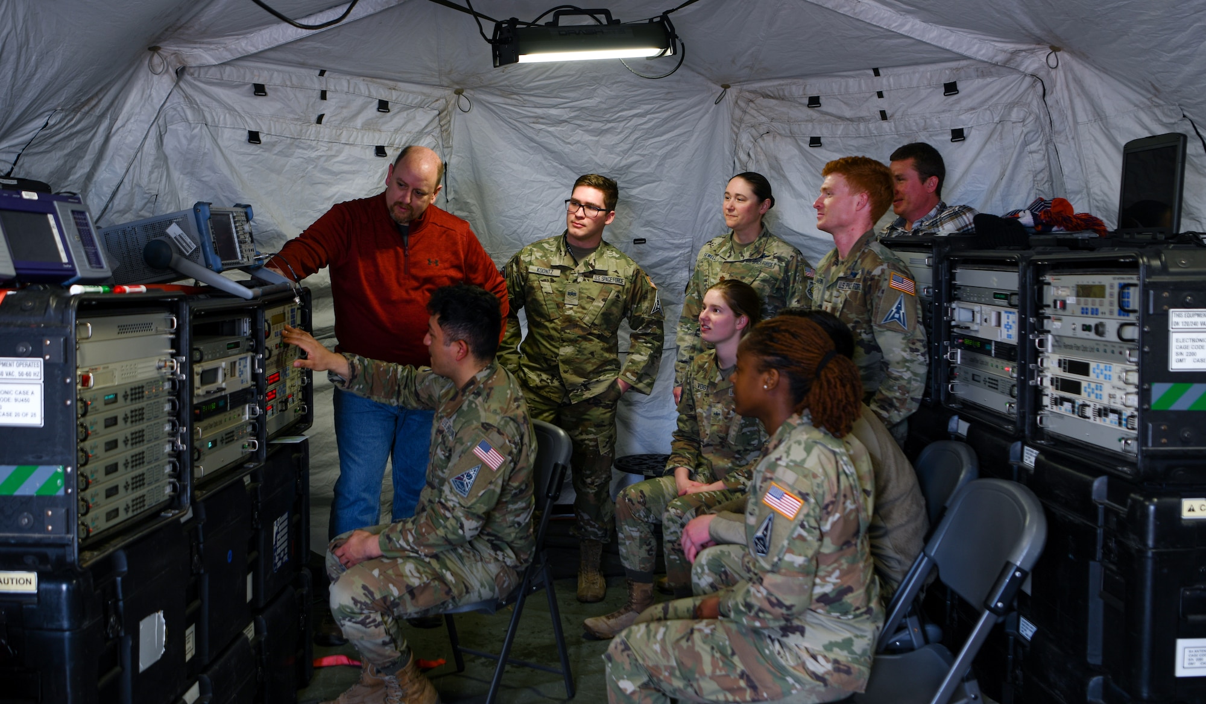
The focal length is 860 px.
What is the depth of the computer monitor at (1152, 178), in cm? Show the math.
Edges: (1177, 133), (1169, 235)
Actual size ≈ 33.9 cm
Size in pixels = √((1177 - 1169)² + (235 - 133)²) = 102 px
Depth = focal length × actual size / size in pixels = 860 × 33.9 / 102 = 285.8 cm
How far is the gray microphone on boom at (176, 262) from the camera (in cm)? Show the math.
Edges: (148, 242), (248, 299)
Actual size ≈ 33.2 cm
Size in pixels = √((248 - 148)² + (299 - 242)²) = 115 px
Depth = focal length × actual size / size in pixels = 860 × 33.2 / 115 = 248.3 cm
